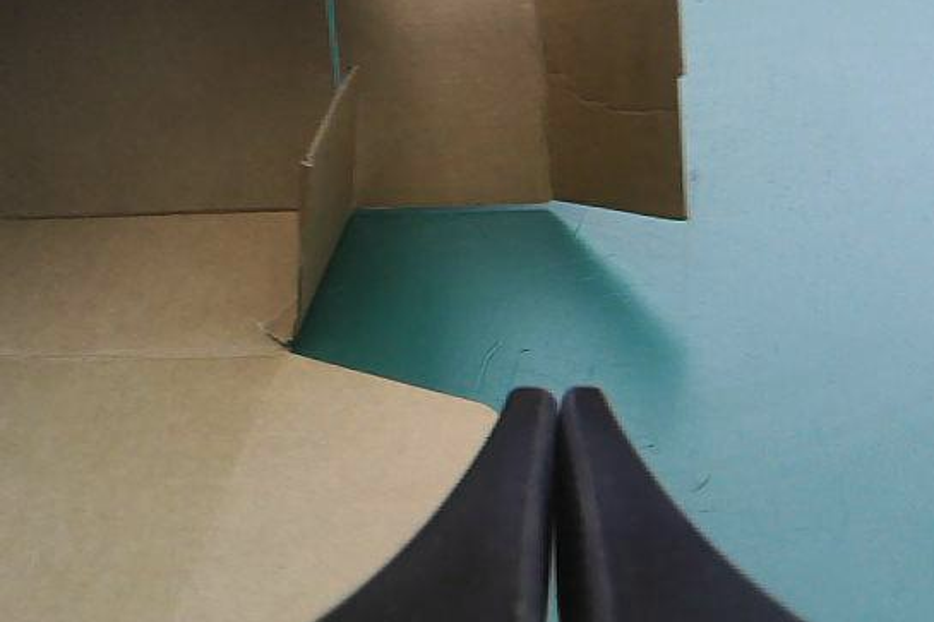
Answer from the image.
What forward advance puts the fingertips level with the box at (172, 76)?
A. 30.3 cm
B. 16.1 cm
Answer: A
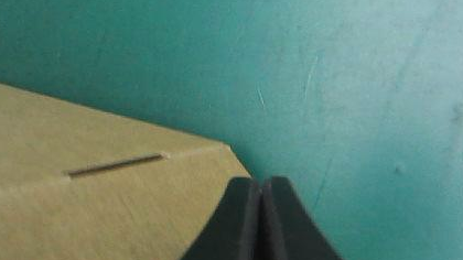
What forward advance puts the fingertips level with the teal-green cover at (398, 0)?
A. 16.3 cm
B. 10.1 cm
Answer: A
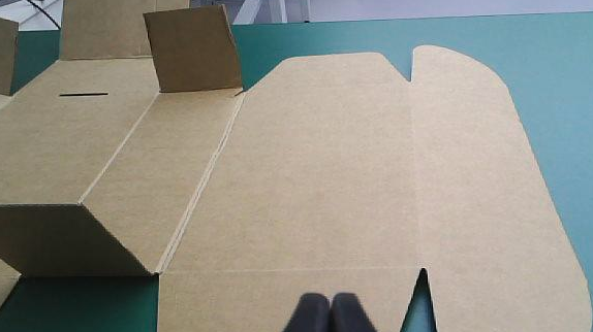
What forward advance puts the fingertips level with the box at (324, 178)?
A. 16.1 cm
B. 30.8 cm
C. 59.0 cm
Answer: B
